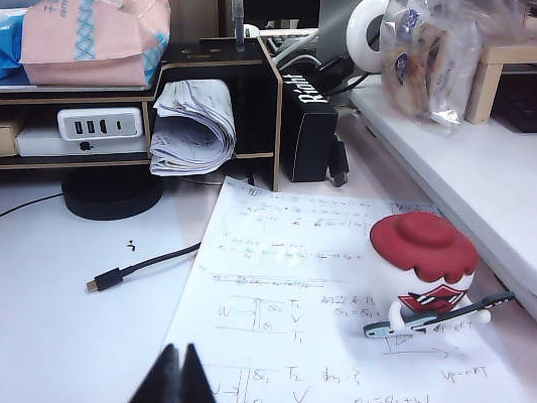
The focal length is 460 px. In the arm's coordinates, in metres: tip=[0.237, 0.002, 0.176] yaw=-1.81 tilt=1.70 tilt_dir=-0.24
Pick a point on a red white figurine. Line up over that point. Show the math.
Red white figurine: pixel (421, 278)
Going straight down, the gripper lands: below the image
Gap right in the image ≈ 0.120 m
Gap up in the image ≈ 0.156 m
Image right, in the arm's axes = (cos(yaw), sin(yaw)) = (cos(-1.81), sin(-1.81)) = (-0.237, -0.972)
Image up, in the arm's axes = (-sin(yaw), cos(yaw)) = (0.972, -0.237)
Move = gap right * image right + gap up * image up = 0.120 * (-0.237, -0.972) + 0.156 * (0.972, -0.237) = (0.123, -0.154) m
Target = tip + move = (0.237, 0.002) + (0.123, -0.154) = (0.360, -0.152) m
Distance to move = sqrt(0.123^2 + (-0.154)^2) = 0.197 m
Lined up already (within 0.02 m)? 0.197 >= 0.02, so no
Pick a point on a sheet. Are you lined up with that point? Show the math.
Sheet: pixel (301, 314)
Going straight down, the gripper lands: below the image
Gap right in the image ≈ 0.055 m
Gap up in the image ≈ 0.183 m
Image right, in the arm's axes = (cos(yaw), sin(yaw)) = (cos(-1.81), sin(-1.81)) = (-0.237, -0.972)
Image up, in the arm's axes = (-sin(yaw), cos(yaw)) = (0.972, -0.237)
Move = gap right * image right + gap up * image up = 0.055 * (-0.237, -0.972) + 0.183 * (0.972, -0.237) = (0.165, -0.097) m
Target = tip + move = (0.237, 0.002) + (0.165, -0.097) = (0.402, -0.095) m
Distance to move = sqrt(0.165^2 + (-0.097)^2) = 0.191 m
Lined up (within 0.02 m)? 0.191 >= 0.02, so no
